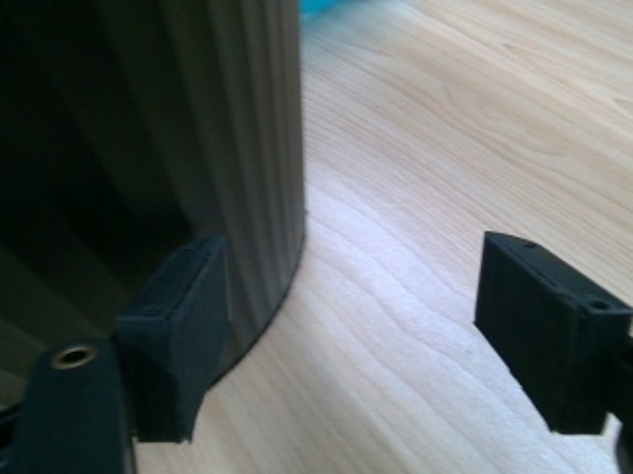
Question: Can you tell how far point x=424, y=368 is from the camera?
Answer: 15.5 centimeters.

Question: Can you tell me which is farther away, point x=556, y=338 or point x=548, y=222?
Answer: Point x=548, y=222.

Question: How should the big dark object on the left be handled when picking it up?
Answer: hold its sides gently and keep it upright

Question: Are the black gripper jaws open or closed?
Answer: open

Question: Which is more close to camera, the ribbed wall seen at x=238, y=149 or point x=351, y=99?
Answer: The ribbed wall seen at x=238, y=149.

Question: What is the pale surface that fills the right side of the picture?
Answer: a wood-grain surface

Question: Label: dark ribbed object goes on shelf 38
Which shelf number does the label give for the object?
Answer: shelf 38

